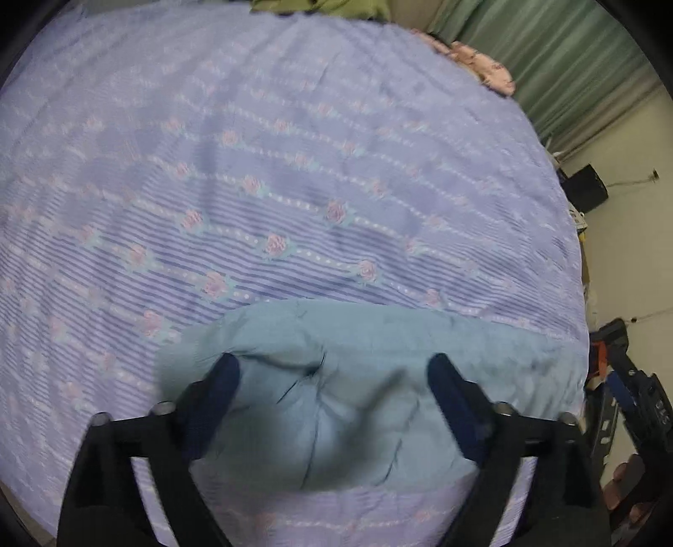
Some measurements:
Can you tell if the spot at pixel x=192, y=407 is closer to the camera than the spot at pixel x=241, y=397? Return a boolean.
True
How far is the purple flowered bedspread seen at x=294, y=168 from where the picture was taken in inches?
About 9.5 inches
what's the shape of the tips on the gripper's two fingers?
they're rounded, like stubby ovals.
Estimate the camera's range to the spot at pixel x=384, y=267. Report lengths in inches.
About 9.4 inches
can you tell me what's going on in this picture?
a black two-fingered gripper is held over a light blue piece of clothing lying on a purple striped, flowered bedspread, with a green curtain and some dark objects off to the side.
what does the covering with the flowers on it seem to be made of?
soft woven fabric
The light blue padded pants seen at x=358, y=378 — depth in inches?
About 7.1 inches
